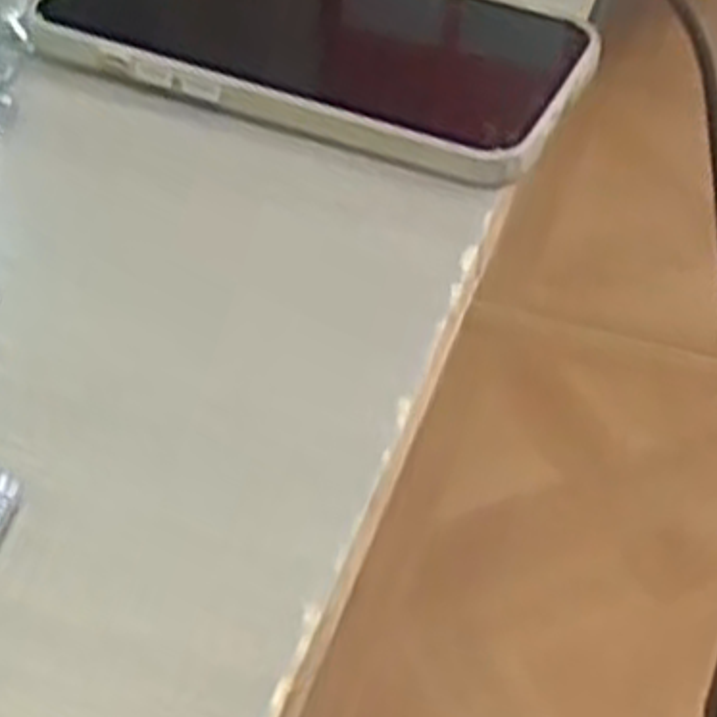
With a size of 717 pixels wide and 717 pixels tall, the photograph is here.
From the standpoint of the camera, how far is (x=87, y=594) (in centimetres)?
28.1

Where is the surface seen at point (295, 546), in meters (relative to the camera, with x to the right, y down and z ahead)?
(-0.012, 0.037, 0.290)

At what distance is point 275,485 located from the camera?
30.3 centimetres

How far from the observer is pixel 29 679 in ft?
0.87

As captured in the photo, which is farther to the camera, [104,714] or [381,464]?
[381,464]

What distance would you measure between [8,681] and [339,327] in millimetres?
115

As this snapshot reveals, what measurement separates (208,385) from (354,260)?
0.05 m

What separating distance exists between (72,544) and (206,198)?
0.369 ft

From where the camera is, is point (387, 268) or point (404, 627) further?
point (404, 627)

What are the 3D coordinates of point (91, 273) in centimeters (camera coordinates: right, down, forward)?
(-6.3, -2.0, 34.9)

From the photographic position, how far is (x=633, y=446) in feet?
4.35

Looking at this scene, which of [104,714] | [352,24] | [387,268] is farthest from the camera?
[352,24]

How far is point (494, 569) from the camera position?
119.2 centimetres

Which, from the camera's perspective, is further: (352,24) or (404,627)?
(404,627)

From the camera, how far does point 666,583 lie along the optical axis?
122.4 centimetres

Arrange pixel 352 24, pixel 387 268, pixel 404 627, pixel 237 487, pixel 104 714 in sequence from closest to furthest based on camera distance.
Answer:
pixel 104 714 → pixel 237 487 → pixel 387 268 → pixel 352 24 → pixel 404 627

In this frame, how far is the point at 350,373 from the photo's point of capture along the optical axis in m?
0.33

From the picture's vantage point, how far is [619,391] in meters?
1.38

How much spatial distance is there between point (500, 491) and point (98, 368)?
937 millimetres

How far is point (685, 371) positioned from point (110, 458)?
113.3 centimetres

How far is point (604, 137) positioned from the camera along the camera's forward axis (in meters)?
1.64

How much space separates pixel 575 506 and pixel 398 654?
24.0 centimetres

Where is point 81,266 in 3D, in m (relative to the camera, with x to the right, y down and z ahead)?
(-0.065, -0.022, 0.350)
